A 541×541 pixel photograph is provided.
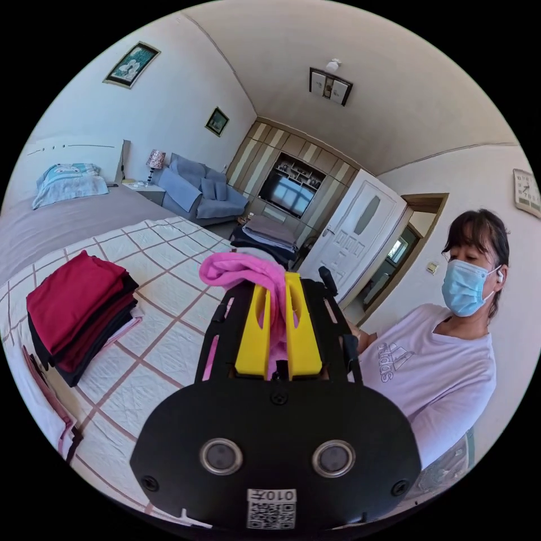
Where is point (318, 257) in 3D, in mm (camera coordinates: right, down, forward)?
(764, -313, 2563)

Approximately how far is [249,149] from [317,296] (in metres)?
4.692

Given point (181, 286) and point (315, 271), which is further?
point (315, 271)

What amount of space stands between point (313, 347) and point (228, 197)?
406.7 cm

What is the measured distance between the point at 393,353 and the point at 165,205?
105.23 inches

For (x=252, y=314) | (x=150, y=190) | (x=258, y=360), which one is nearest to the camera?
(x=258, y=360)

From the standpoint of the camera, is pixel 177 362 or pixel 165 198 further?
pixel 165 198

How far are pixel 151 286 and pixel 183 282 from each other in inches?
5.57

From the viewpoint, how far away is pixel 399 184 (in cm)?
205.6

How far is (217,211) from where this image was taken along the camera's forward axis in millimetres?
2496

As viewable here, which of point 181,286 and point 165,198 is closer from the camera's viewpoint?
point 181,286

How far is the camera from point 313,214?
3906 millimetres

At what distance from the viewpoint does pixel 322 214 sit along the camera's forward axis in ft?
12.606

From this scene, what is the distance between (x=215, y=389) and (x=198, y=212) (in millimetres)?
2359

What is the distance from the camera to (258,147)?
330.4 cm

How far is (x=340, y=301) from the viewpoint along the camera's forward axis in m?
2.678

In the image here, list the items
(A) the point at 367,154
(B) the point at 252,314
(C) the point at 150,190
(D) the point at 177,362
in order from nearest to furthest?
(B) the point at 252,314 → (D) the point at 177,362 → (C) the point at 150,190 → (A) the point at 367,154

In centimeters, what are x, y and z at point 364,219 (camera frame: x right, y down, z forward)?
(143.8, -87.7, 211.9)

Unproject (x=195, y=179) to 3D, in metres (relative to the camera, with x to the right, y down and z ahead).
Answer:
(-1.324, -1.669, 2.253)

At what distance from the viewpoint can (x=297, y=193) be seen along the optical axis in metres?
3.896

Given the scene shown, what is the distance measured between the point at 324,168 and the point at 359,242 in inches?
95.44

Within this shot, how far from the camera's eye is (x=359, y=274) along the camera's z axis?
2433mm

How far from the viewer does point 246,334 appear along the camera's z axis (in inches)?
3.03
